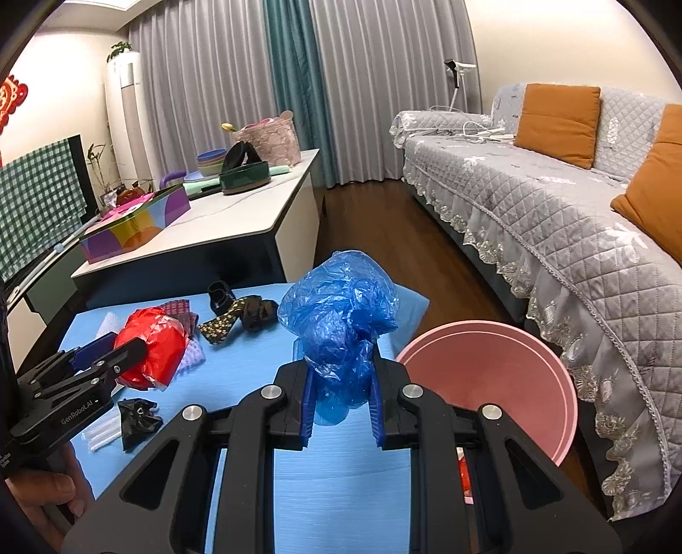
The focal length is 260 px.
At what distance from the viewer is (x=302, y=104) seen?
172.0cm

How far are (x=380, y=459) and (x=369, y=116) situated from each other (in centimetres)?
219.6

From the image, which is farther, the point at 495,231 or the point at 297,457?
the point at 495,231

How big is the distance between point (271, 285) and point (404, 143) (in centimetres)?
143.1

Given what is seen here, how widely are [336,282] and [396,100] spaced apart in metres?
2.22

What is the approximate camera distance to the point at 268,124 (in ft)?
2.48

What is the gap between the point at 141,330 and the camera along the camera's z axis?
0.547ft

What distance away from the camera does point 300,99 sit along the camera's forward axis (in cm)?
169.0

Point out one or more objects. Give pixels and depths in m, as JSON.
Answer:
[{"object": "grey sofa", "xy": [554, 204], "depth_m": 0.375}, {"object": "black scrap", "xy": [136, 419], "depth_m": 0.193}, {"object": "crumpled blue plastic bag", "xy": [341, 315], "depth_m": 0.097}, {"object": "pink bin", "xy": [494, 379], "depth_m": 0.343}, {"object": "patterned cloth strip", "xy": [221, 327], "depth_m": 0.309}]

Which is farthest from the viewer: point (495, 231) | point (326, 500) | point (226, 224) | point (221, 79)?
point (221, 79)

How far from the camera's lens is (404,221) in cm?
135.3

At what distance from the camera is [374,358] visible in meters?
0.10

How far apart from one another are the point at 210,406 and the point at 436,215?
3.801ft

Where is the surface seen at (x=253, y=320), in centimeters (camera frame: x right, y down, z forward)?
(-11.0, 5.1, 31.4)

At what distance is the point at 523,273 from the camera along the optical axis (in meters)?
0.50

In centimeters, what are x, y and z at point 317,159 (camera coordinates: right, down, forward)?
(-11.3, -58.6, 117.3)

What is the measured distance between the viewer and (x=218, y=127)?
1.77 m

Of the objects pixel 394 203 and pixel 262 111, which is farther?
pixel 262 111
